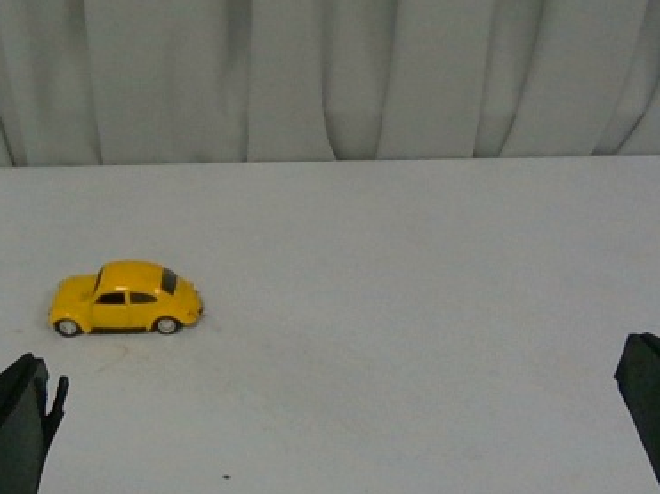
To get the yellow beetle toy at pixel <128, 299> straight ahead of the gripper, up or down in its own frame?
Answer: Down.
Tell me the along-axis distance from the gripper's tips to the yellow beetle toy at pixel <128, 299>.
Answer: 292 mm.
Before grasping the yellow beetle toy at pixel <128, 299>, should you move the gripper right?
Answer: Nope.
